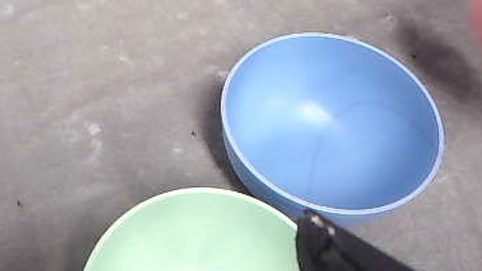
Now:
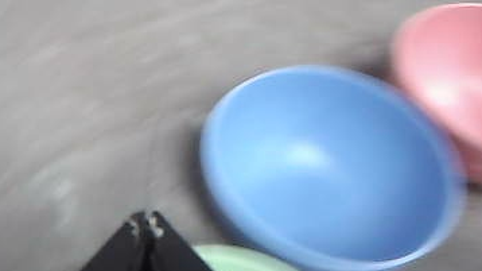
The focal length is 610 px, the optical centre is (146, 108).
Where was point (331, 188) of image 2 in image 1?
[336, 147]
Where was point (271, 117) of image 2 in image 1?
[286, 79]
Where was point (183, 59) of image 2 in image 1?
[214, 19]
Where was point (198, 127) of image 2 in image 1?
[221, 81]
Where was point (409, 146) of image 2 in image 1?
[410, 114]
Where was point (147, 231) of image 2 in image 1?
on the gripper
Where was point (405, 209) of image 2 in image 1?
[399, 171]
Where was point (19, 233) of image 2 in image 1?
[53, 164]
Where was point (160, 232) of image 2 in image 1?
on the gripper
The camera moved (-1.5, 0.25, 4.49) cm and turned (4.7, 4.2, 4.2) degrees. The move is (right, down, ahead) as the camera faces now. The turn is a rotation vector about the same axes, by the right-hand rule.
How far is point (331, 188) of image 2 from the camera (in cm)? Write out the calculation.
In image 1: (336, 147)
Lens distortion: small
With the camera's turn undone = (336, 147) rotated by (-4.7, -4.2, -4.2) degrees = (293, 184)
Disparity in x = 293 − 331 = -38 px
Pixels from centre = 293 − 146 = 147 px
Depth = (focal length × move right − pixels from centre × move ahead) / disparity = (610 × (-1.5) − 147 × 4.49) / (-38) = (-915 − 660.03) / (-38) = -1575.03 / (-38) = 41.4 cm
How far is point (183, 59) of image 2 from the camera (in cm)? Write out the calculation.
In image 1: (214, 19)
Lens distortion: small
With the camera's turn undone = (214, 19) rotated by (-4.7, -4.2, -4.2) degrees = (164, 67)
Disparity in x = 164 − 183 = -19 px
Pixels from centre = 164 − 146 = 18 px
Depth = (focal length × move right − pixels from centre × move ahead) / disparity = (610 × (-1.5) − 18 × 4.49) / (-19) = (-915 − 80.82) / (-19) = -995.82 / (-19) = 52.4 cm
